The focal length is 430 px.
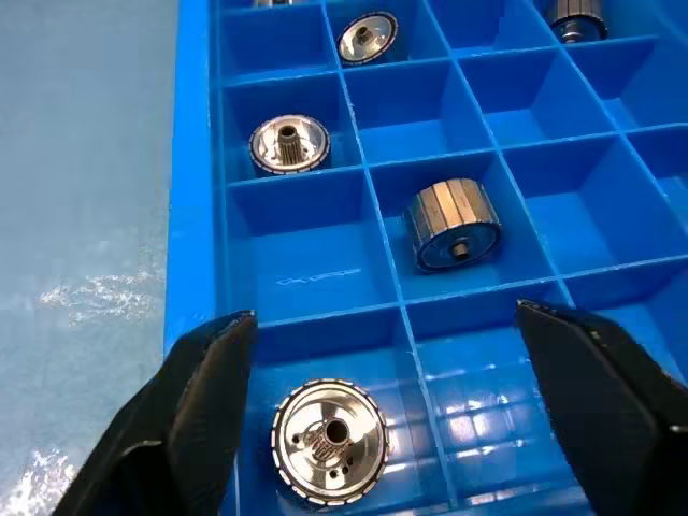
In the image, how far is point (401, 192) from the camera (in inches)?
6.64

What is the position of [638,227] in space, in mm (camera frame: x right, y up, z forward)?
(110, 12, 157)

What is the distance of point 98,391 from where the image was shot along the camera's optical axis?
0.152 meters

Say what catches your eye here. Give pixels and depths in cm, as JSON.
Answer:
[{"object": "roller", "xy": [329, 441], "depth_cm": 12.1}]

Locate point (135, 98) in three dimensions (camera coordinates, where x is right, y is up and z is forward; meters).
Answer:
(-0.116, 0.089, 0.229)

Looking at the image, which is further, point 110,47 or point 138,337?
point 110,47

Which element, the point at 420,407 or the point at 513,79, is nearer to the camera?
the point at 420,407

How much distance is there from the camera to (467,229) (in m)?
0.150

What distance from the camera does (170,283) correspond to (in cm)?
11.1

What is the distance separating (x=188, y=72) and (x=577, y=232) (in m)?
0.169

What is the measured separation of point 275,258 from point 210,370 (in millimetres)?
99

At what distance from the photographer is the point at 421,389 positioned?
0.118 m

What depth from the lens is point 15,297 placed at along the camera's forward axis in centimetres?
17.1

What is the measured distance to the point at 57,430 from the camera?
146 mm

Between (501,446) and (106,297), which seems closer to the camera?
(501,446)

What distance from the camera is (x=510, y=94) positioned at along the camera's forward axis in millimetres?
205

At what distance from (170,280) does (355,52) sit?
15.1 cm

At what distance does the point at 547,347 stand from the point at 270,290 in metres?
0.105
